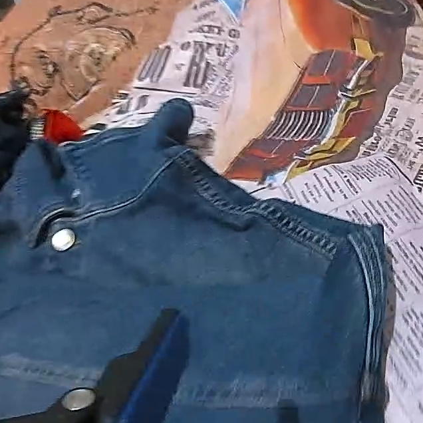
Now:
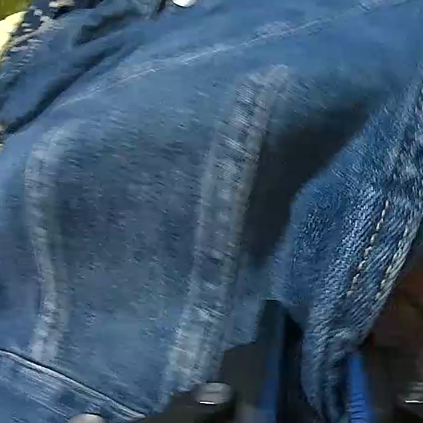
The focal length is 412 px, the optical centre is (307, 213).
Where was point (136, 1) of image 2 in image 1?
[18, 219]
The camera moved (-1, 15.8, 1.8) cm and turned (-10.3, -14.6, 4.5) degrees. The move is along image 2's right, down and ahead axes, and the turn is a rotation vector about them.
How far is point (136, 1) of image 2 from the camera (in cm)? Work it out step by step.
In image 1: (18, 219)
Lens distortion: too large to triangulate
Estimated depth ~ 30.5 cm
